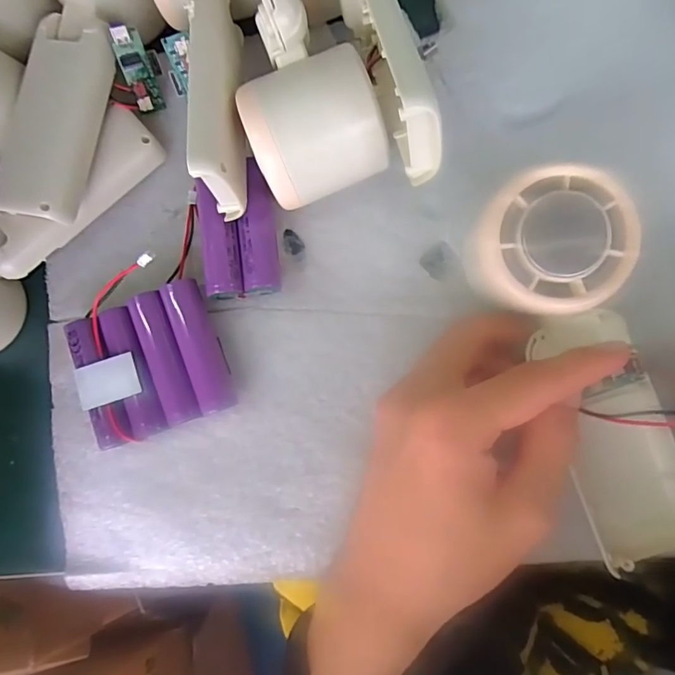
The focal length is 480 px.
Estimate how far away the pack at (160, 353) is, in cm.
23.6
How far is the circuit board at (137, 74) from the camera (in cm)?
24.7
